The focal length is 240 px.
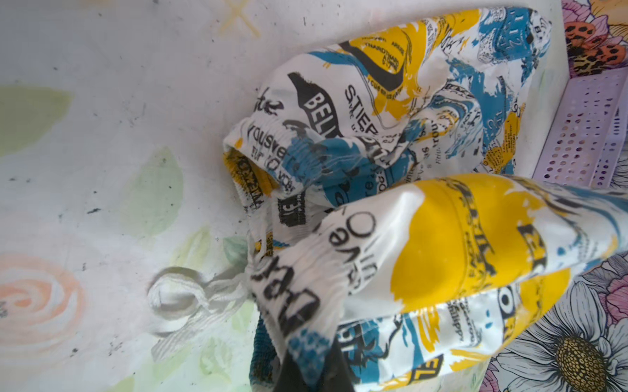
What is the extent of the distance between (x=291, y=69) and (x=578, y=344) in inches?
33.55

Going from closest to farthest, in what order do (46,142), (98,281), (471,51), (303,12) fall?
(46,142) → (98,281) → (303,12) → (471,51)

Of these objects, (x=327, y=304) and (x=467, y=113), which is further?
(x=467, y=113)

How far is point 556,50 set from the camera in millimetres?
438

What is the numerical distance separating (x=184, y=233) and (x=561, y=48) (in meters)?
0.70

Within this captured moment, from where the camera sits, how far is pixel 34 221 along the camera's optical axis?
109 mm

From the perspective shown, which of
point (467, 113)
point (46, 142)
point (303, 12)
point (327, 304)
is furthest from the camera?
point (467, 113)

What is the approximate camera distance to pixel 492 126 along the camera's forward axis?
273 mm

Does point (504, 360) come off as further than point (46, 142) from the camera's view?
Yes

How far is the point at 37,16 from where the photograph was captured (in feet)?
0.32

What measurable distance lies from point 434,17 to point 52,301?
0.33 meters

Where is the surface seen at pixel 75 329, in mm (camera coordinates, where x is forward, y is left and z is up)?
(126, 125, -65)

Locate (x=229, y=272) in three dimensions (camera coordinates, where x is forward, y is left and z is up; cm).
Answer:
(16.7, 5.9, -4.9)

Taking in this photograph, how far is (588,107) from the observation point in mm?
466

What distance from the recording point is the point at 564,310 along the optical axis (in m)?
0.60

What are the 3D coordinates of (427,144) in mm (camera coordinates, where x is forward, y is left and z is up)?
(179, -86, 37)

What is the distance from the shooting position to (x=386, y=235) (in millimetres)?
85

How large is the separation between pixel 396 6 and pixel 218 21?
0.509 feet

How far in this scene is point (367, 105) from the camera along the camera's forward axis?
15.9 centimetres

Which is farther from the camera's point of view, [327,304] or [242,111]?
[242,111]

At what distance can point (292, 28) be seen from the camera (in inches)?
6.10

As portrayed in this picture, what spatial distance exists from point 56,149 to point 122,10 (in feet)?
0.22

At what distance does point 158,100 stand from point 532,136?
1.962ft
